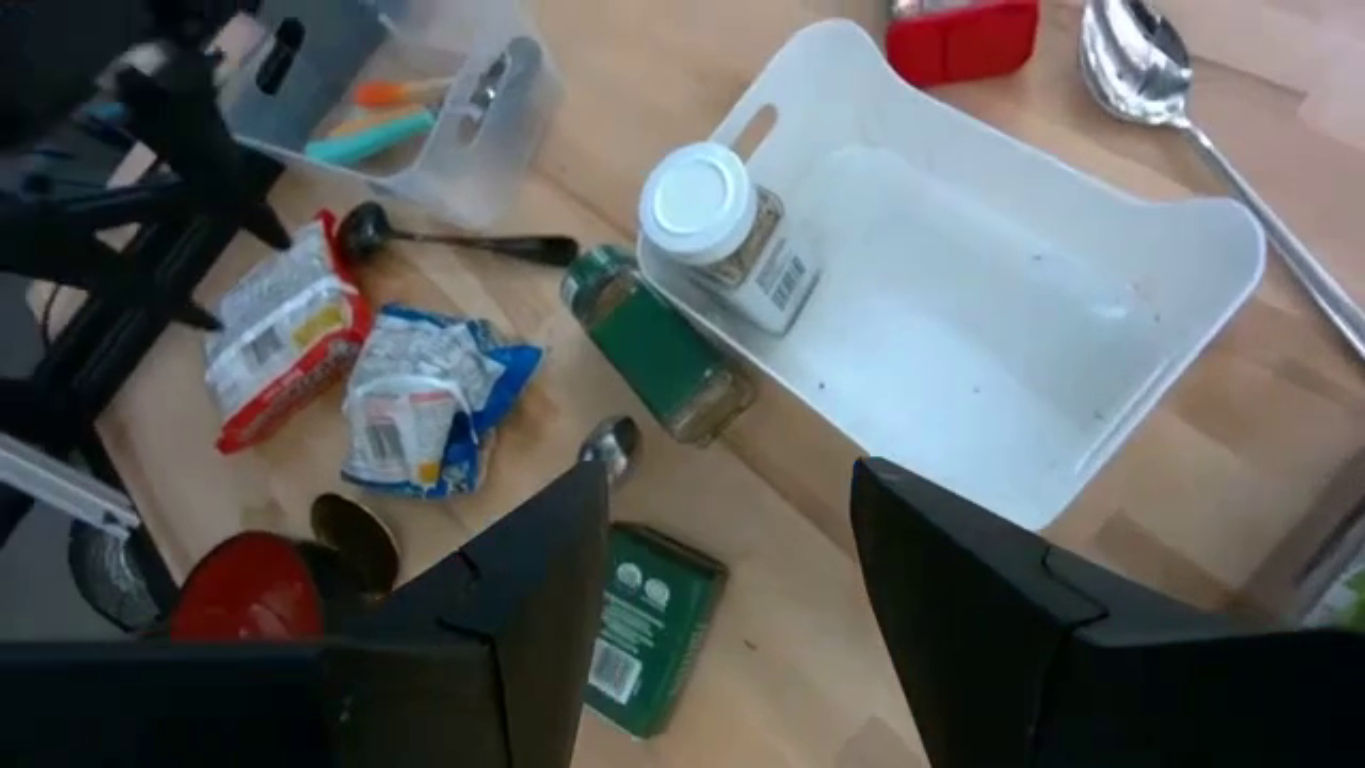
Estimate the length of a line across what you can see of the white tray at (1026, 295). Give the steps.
Real size ≈ 14.3 cm
Opposite edges: (861, 444), (1008, 138)
Size in pixels = √((1008 - 861)² + (444 - 138)²) = 339 px
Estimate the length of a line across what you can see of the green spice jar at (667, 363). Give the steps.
Real size ≈ 11.4 cm
Opposite edges: (573, 262), (726, 426)
Size in pixels = √((726 - 573)² + (426 - 262)²) = 224 px
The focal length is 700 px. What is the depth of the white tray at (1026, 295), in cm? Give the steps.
Depth = focal length × real size / size in pixels = 700 × 14.3 / 339 = 29.5 cm
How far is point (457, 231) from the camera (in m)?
0.450
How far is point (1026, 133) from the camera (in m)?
0.332
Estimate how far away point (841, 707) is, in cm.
30.3
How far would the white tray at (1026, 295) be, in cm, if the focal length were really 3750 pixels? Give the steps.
Depth = focal length × real size / size in pixels = 3750 × 14.3 / 339 = 158.2 cm
